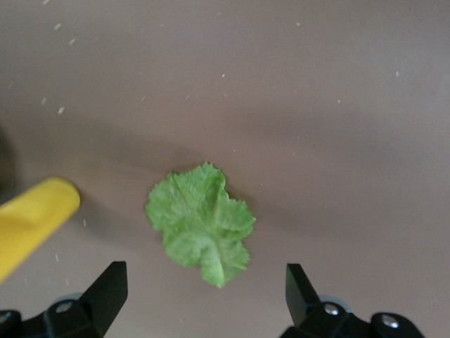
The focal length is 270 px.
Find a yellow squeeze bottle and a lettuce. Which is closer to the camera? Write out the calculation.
Yellow squeeze bottle: at (33, 215), depth ≈ 24.4 cm
Lettuce: at (204, 224), depth ≈ 31.2 cm
Depths: 24.4 < 31.2
Closer to the camera: yellow squeeze bottle
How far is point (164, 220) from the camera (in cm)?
31.7
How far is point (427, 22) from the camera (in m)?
0.231
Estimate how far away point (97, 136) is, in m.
0.285
